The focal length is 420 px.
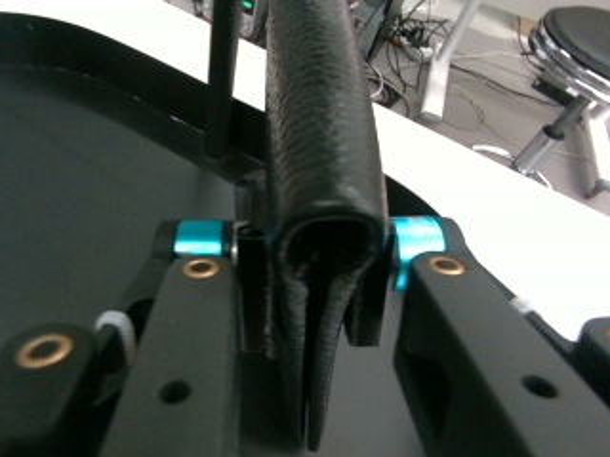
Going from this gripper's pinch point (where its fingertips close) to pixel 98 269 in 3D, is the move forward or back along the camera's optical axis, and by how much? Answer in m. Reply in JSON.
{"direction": "forward", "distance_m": 0.040}

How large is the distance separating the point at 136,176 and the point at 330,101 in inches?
5.26

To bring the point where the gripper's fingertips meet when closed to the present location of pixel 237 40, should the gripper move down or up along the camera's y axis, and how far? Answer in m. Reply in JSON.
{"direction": "up", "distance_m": 0.079}

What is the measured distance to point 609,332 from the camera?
0.219ft

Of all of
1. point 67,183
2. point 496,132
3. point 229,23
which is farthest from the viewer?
point 496,132

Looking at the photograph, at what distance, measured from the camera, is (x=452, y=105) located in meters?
1.488

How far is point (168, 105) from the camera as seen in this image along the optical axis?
0.205m

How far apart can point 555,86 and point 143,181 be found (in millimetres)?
1989

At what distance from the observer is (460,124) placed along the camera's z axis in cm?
142.6

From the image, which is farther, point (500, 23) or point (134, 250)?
point (500, 23)

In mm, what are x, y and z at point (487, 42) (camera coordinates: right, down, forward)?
(787, -810, 1875)

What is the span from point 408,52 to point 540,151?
891 millimetres

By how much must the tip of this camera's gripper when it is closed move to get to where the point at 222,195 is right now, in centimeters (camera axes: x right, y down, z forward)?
(-3.7, -2.2, 7.6)

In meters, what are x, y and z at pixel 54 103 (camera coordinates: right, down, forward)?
(-0.126, -0.063, 0.197)

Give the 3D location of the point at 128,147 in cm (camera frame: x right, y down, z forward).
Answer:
(-8.5, -3.9, 19.2)

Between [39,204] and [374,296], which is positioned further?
[39,204]

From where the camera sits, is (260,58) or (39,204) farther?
(260,58)

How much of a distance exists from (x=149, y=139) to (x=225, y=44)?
0.220 ft

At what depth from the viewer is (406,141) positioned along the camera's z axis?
252 mm

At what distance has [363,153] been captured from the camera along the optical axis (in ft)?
0.241

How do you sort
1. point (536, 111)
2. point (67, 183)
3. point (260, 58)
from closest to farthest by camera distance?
1. point (67, 183)
2. point (260, 58)
3. point (536, 111)

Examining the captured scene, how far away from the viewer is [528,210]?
0.795 feet

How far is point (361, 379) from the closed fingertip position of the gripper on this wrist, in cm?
6.6

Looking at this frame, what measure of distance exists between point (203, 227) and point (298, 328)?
0.100 ft

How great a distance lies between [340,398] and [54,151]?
0.163 meters

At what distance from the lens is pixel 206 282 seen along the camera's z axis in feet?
0.235

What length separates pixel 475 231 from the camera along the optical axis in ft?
0.714
